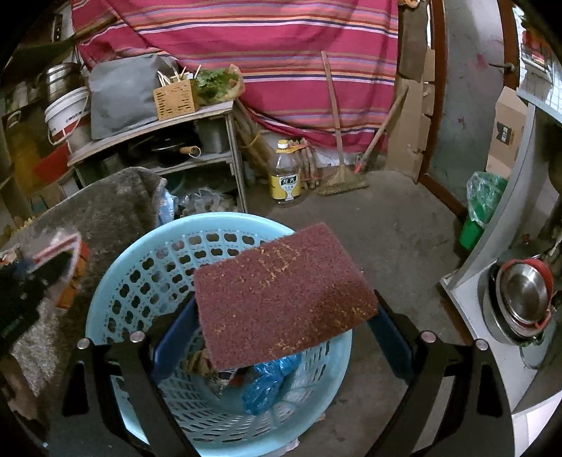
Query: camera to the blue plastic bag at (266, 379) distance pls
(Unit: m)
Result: 0.242 m.
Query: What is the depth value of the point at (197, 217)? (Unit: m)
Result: 0.244 m.
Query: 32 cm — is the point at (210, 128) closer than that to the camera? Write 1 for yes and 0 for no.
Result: 0
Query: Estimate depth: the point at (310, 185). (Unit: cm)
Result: 120.1 cm.
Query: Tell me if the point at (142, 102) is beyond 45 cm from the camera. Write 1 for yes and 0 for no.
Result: 1
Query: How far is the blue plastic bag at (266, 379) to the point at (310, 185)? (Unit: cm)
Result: 107.8 cm.
